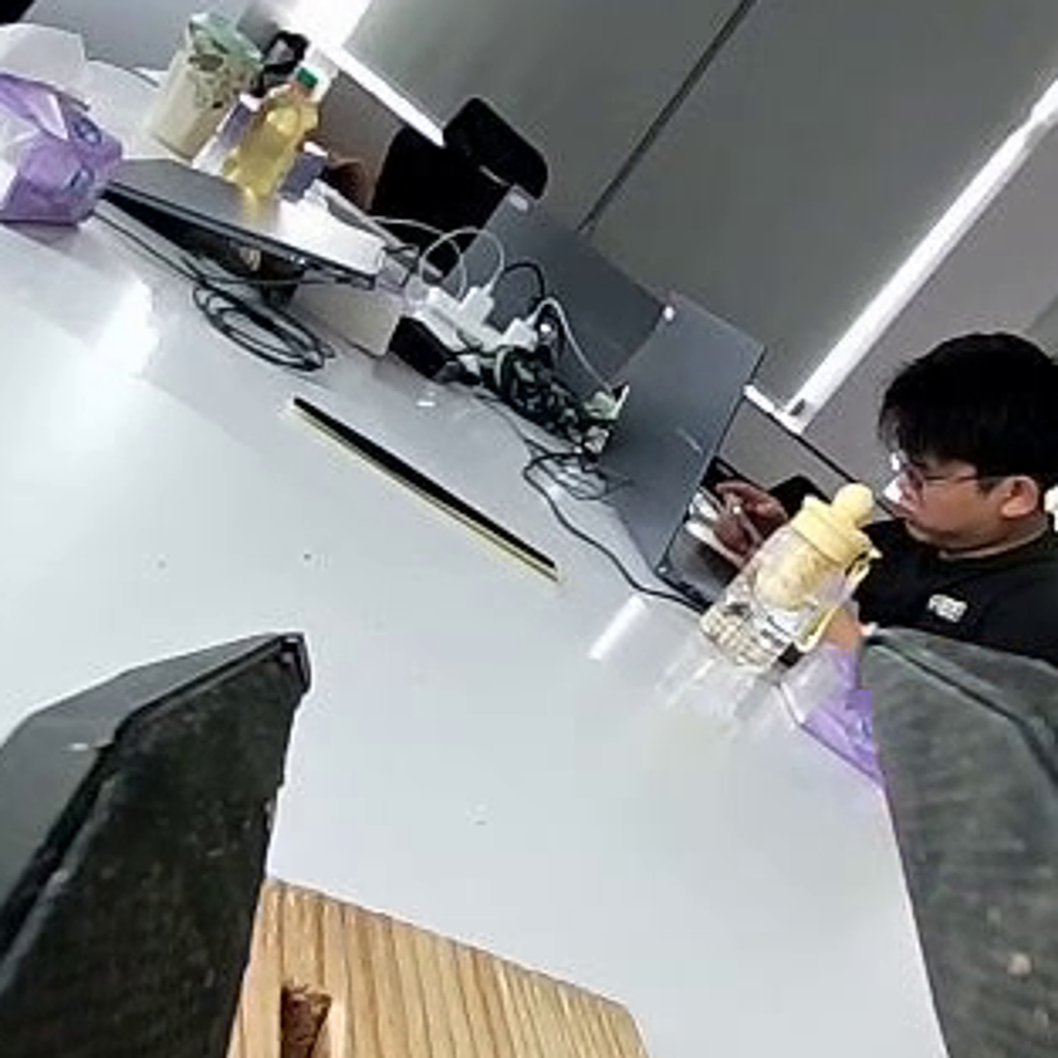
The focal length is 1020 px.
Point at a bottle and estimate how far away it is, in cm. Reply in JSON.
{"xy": [802, 576], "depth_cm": 86.5}
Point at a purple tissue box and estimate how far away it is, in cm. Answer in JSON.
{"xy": [5, 140], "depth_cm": 56.4}
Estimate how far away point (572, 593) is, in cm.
73.9
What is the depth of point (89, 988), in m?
0.062
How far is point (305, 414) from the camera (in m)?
0.649
